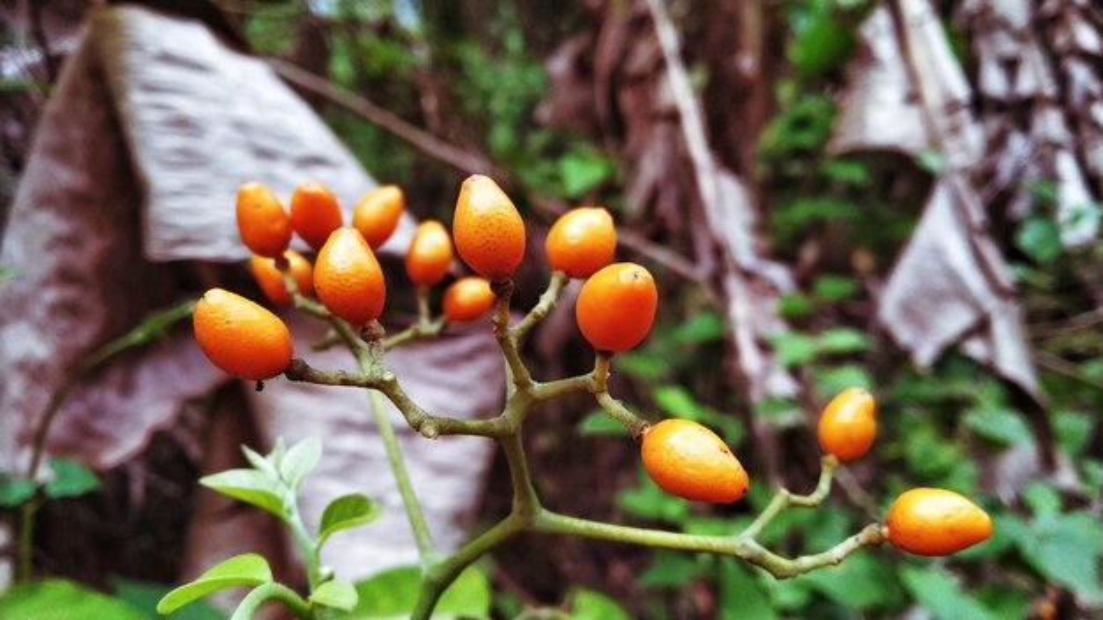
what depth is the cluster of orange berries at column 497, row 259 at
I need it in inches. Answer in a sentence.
Measured from the camera, the cluster of orange berries at column 497, row 259 is 4.4 inches away.
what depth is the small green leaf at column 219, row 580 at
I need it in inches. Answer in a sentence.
Measured from the camera, the small green leaf at column 219, row 580 is 4.6 inches away.
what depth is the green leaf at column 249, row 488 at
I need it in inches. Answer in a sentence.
Measured from the camera, the green leaf at column 249, row 488 is 5.1 inches away.
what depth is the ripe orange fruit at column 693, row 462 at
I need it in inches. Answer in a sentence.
Measured from the camera, the ripe orange fruit at column 693, row 462 is 4.2 inches away.
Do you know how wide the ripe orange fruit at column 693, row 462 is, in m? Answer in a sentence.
In reality, the ripe orange fruit at column 693, row 462 is 0.009 meters wide.
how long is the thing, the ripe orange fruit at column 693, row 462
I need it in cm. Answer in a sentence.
In real life, the ripe orange fruit at column 693, row 462 is about 1.4 centimeters long.
